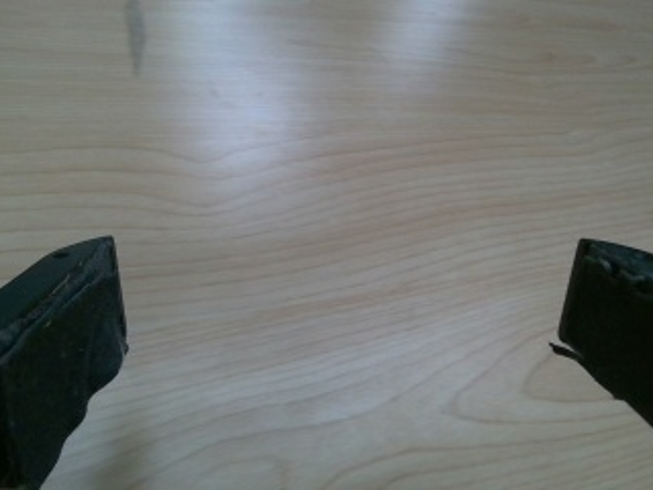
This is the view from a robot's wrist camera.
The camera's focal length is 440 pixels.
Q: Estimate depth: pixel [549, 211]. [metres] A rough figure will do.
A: 0.21 metres
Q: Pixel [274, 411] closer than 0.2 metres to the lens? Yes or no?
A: yes
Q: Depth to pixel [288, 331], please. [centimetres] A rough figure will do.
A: 14 centimetres
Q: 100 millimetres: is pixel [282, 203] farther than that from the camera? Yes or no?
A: yes
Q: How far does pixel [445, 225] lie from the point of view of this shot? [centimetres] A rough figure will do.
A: 19 centimetres
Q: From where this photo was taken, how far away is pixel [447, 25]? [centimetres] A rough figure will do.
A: 34 centimetres
